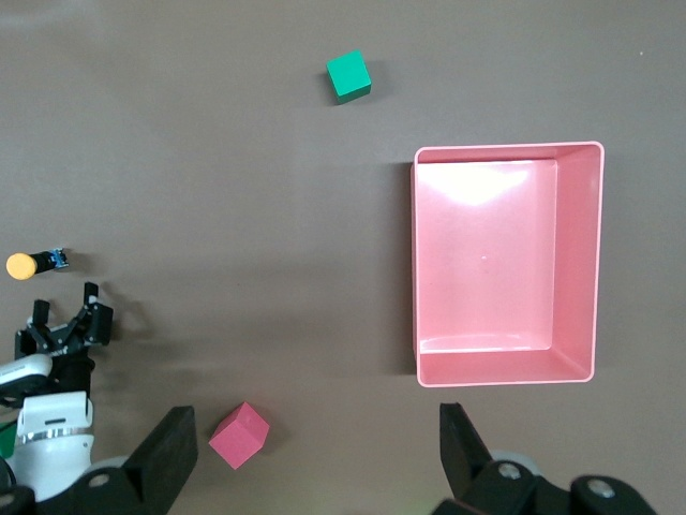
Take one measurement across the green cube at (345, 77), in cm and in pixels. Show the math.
Physical size ≈ 4.9 cm
Edge pixels: (332, 82), (366, 70)
Apparent size = √((366 - 332)² + (82 - 70)²) = 36 px
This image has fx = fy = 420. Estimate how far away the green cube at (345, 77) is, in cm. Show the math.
Distance = focal length × physical size / apparent size = 420 × 4.9 / 36 = 57.2 cm
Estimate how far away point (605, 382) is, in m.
0.67
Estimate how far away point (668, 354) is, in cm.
65.6
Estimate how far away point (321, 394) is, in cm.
68.1
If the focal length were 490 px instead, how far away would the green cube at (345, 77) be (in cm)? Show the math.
Distance = focal length × physical size / apparent size = 490 × 4.9 / 36 = 66.7 cm
